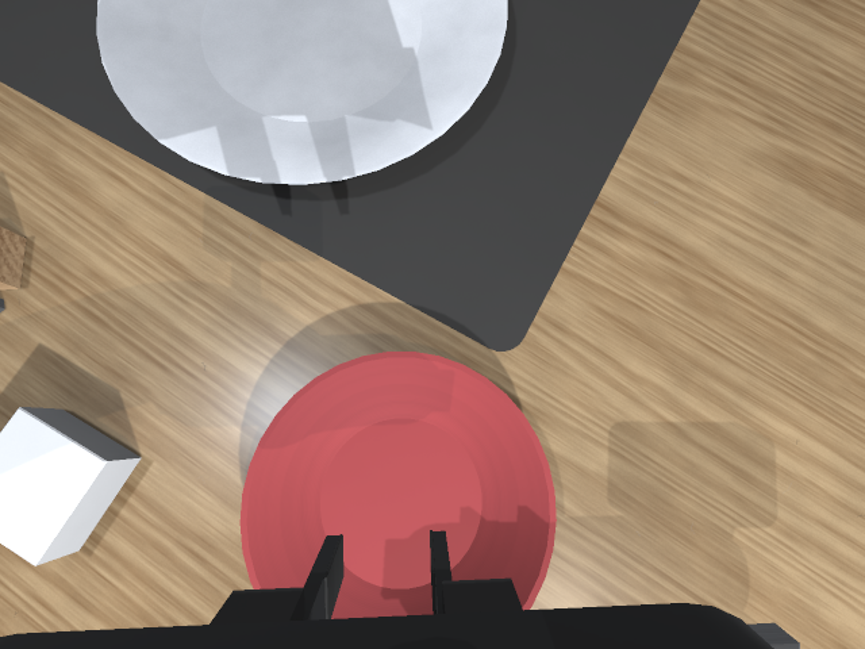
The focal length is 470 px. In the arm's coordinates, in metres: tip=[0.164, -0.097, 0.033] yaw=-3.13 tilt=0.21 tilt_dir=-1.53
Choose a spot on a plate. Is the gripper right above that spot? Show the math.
Plate: at (399, 483)
Going straight down, the gripper lands at: (403, 496)
Gap right in the image: about -0.002 m
Gap up in the image: about 0.006 m
Image right, in the arm's axes = (cos(yaw), sin(yaw)) = (cos(-3.13), sin(-3.13)) = (-1.000, -0.012)
Image up, in the arm's axes = (-sin(yaw), cos(yaw)) = (0.012, -1.000)
Move = gap right * image right + gap up * image up = -0.002 * (-1.000, -0.012) + 0.006 * (0.012, -1.000) = (0.002, -0.006) m
New position = tip + move = (0.164, -0.097) + (0.002, -0.006) = (0.166, -0.103) m
Length of the move = sqrt(0.002^2 + (-0.006)^2) = 0.006 m
Lined up (within 0.02 m)? 0.006 < 0.02, so yes
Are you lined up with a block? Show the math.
Block: at (56, 482)
Going straight down, the gripper lands at: (403, 496)
Gap right in the image: about -0.154 m
Gap up in the image: about 0.015 m
Image right, in the arm's axes = (cos(yaw), sin(yaw)) = (cos(-3.13), sin(-3.13)) = (-1.000, -0.012)
Image up, in the arm's axes = (-sin(yaw), cos(yaw)) = (0.012, -1.000)
Move = gap right * image right + gap up * image up = -0.154 * (-1.000, -0.012) + 0.015 * (0.012, -1.000) = (0.154, -0.013) m
New position = tip + move = (0.164, -0.097) + (0.154, -0.013) = (0.318, -0.110) m
Length of the move = sqrt(0.154^2 + (-0.013)^2) = 0.155 m
Lined up (within 0.02 m)? 0.155 >= 0.02, so no
